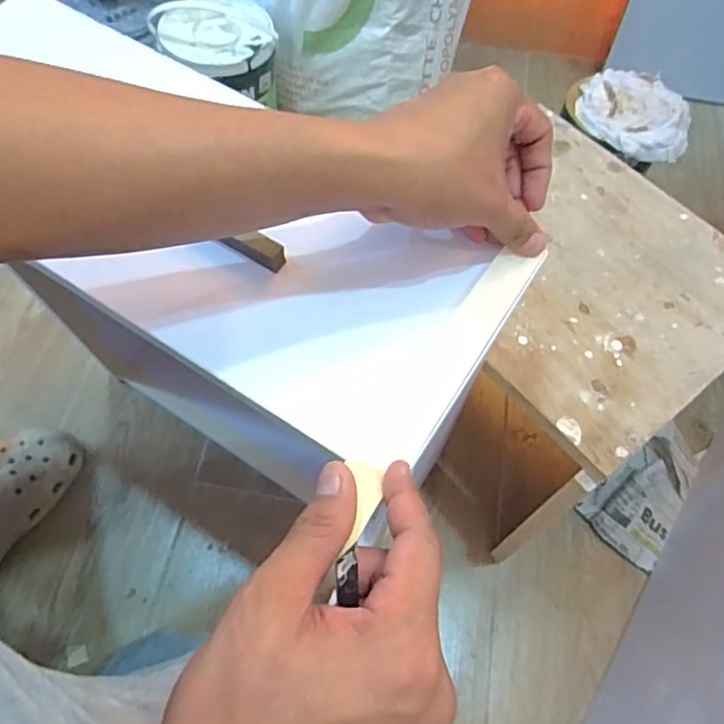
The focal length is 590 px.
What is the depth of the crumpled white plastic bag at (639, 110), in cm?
87.3
